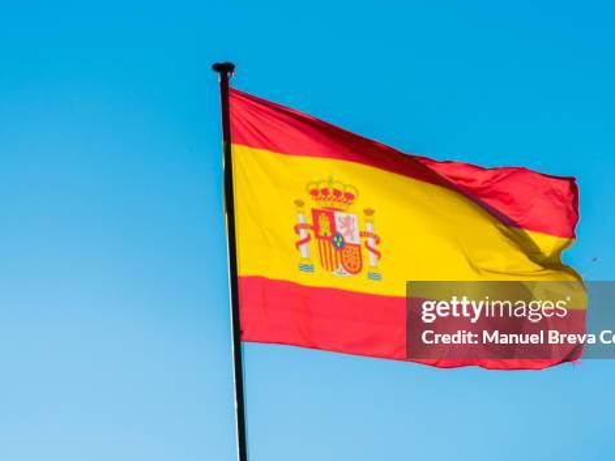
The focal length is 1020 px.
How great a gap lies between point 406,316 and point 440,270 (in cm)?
111

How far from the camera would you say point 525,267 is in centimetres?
1766

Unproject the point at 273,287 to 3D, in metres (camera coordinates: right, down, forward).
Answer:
(-0.51, 0.87, 15.42)

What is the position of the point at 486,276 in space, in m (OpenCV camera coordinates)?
(3.04, 0.78, 17.24)

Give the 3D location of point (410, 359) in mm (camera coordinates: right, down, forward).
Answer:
(1646, 2063, 16227)

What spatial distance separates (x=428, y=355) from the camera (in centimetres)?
1644

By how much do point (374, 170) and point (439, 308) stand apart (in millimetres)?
2524

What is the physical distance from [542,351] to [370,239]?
12.3 feet

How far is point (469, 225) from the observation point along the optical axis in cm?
1739

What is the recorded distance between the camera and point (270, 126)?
1573 centimetres

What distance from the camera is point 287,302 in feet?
50.7

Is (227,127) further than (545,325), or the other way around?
(545,325)

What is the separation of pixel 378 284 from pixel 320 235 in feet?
4.30

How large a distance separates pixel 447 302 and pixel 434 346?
873mm

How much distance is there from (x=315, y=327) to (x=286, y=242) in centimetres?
138

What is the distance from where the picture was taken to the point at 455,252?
17143 millimetres

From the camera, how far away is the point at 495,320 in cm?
1709

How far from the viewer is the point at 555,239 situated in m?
18.2

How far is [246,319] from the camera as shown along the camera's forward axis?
15239mm
